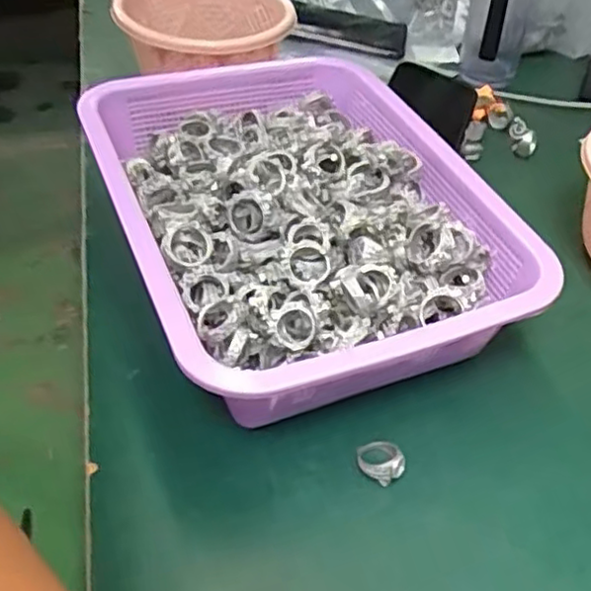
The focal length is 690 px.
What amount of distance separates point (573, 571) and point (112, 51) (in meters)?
0.794

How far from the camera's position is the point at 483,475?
1.245 ft

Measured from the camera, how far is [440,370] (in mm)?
424

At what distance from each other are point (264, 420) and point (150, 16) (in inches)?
19.12

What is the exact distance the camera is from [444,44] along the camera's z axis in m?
0.777

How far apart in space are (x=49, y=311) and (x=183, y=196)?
1.176 meters

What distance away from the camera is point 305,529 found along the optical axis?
0.354 metres

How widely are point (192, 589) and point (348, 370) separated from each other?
0.423 feet

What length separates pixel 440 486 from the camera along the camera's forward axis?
373 mm

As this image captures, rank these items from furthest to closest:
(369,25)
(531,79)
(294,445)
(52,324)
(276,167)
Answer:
(52,324)
(369,25)
(531,79)
(276,167)
(294,445)

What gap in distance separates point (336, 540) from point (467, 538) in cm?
6.9

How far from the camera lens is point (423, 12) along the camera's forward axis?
80.0 centimetres

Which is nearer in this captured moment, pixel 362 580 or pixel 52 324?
pixel 362 580

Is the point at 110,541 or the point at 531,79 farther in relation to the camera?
the point at 531,79

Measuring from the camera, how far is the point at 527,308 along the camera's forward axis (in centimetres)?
36.2

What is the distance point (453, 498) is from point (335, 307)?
12.3 cm

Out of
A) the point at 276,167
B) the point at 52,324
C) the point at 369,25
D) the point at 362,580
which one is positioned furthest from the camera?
the point at 52,324

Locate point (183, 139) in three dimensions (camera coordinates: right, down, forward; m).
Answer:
(-0.078, -0.109, 0.492)

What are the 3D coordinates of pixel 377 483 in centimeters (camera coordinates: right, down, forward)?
(4.5, 10.3, 37.1)

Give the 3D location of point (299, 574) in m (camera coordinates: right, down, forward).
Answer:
(0.002, 0.137, 0.337)

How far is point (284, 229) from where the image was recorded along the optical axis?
42.5 cm

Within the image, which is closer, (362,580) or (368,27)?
(362,580)

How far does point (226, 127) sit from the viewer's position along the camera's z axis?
0.524 metres
